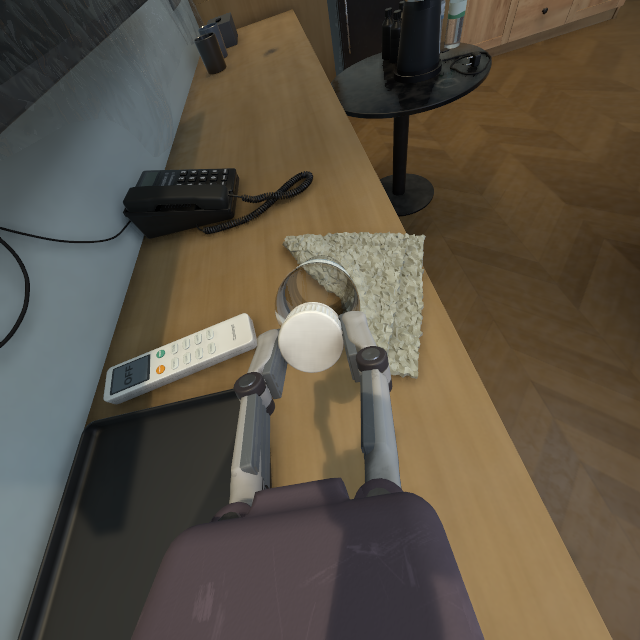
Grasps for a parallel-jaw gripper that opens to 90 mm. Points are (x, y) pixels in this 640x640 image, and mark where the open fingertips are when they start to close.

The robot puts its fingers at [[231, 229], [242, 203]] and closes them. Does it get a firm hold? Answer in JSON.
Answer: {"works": false, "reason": "slips"}

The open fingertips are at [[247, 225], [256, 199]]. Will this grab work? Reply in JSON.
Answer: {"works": true}

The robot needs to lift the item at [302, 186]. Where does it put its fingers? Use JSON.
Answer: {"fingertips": [[278, 185], [280, 206]]}

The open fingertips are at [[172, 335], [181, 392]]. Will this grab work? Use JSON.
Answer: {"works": true}

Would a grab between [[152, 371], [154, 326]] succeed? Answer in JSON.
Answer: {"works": false, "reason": "finger_hits_object"}

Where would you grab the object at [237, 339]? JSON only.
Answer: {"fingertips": [[182, 336], [184, 384]]}

